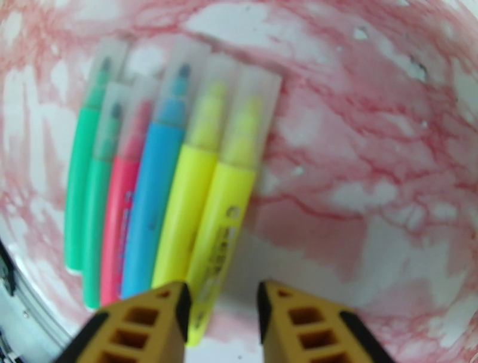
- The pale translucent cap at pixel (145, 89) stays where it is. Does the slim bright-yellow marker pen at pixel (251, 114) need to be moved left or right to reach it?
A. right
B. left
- B
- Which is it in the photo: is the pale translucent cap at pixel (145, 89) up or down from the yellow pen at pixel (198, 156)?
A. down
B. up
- B
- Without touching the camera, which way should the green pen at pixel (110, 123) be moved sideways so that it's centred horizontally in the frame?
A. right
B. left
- A
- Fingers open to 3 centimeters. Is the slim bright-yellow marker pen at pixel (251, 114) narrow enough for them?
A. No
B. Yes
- B
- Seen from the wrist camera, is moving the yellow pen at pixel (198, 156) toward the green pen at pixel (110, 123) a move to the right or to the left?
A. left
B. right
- A
